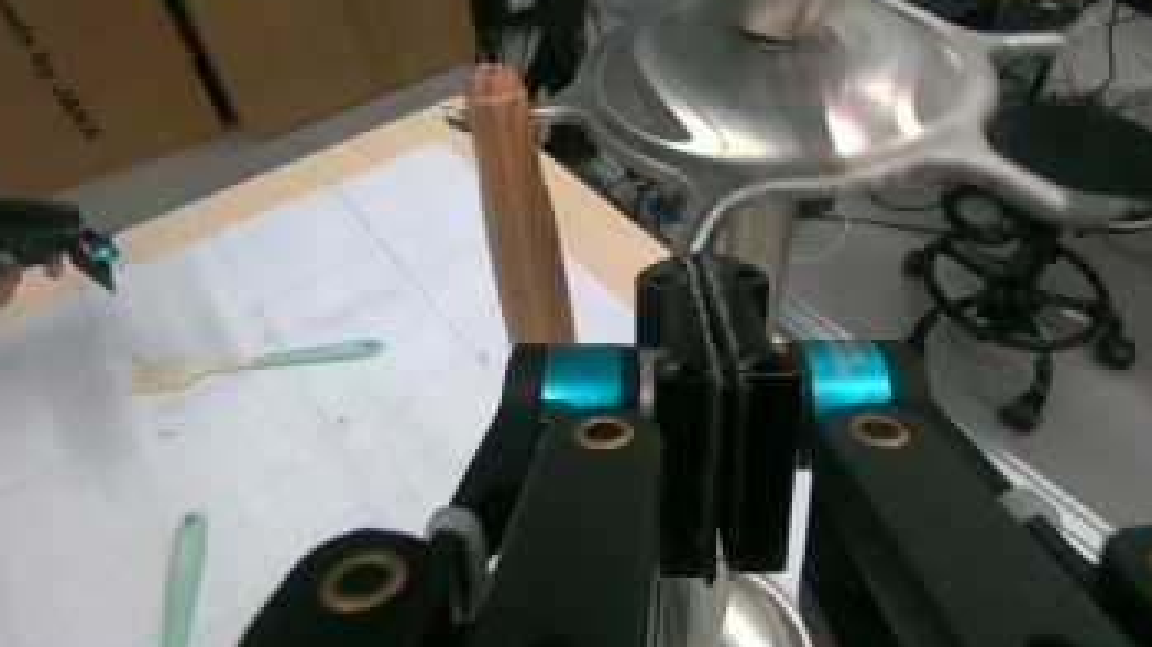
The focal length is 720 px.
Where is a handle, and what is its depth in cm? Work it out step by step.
Location: (519, 226)
Edge pixels: (482, 211), (550, 198)
Size in pixels = sqrt((550 - 482)^2 + (211 - 198)^2) = 69 px
Physical size ≈ 1.5 cm
Distance from the camera = focal length * physical size / size in pixels = 720 * 1.5 / 69 = 15.7 cm
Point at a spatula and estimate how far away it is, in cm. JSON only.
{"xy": [169, 371], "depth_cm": 59.8}
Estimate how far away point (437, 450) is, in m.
0.537
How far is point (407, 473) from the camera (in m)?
0.525
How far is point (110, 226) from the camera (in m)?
1.740
